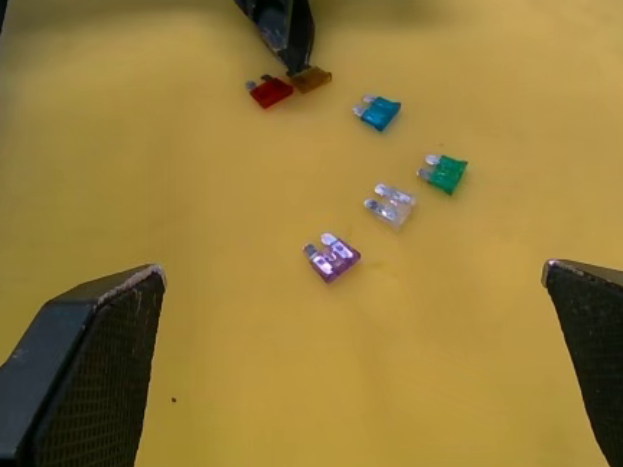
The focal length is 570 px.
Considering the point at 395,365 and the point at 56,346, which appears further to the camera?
the point at 395,365

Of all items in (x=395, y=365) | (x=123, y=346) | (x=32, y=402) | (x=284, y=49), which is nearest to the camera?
(x=32, y=402)

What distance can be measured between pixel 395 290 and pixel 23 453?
0.603 ft

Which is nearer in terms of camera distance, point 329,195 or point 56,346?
point 56,346

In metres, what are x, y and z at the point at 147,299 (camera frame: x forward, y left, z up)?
(0.094, 0.027, -0.011)

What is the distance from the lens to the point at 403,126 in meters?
0.274

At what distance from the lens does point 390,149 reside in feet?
0.872

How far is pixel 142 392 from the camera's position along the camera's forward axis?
9.0 centimetres

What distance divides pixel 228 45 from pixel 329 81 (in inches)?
2.22

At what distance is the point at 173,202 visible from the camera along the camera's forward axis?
0.795 feet

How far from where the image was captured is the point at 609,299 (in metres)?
0.084

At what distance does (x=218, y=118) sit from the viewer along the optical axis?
0.877 ft

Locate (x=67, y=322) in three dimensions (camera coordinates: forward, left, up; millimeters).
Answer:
(71, 31, -11)

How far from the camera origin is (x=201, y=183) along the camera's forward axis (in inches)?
9.76

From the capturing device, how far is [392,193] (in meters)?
0.252

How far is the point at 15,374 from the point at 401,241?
192 millimetres

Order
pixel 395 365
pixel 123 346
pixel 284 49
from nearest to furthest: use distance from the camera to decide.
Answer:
pixel 123 346
pixel 395 365
pixel 284 49

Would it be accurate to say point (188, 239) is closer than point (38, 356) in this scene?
No

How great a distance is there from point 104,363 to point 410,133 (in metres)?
0.221

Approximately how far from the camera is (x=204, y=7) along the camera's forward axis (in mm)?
306

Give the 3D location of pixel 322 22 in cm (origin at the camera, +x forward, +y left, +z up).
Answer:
(30.6, -0.6, 11.4)

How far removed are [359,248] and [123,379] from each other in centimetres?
16.4

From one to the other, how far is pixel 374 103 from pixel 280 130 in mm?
48
